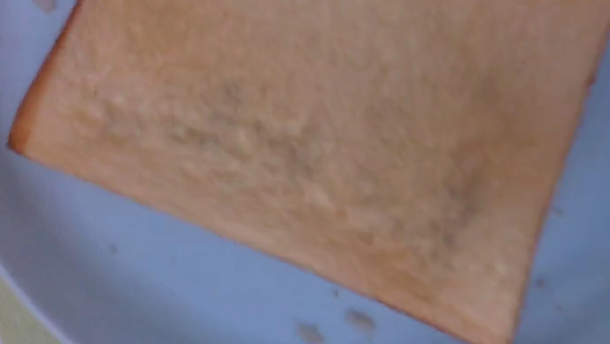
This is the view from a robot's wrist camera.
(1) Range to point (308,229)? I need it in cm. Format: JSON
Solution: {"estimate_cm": 17.3}
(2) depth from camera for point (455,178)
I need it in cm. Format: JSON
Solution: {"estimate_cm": 17.1}
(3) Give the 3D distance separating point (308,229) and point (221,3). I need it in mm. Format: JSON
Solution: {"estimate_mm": 52}
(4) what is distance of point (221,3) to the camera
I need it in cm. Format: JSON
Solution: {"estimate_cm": 17.7}
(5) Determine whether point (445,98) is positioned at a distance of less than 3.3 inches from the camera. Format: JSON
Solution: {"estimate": false}
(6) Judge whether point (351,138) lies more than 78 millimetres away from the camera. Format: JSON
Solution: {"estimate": true}
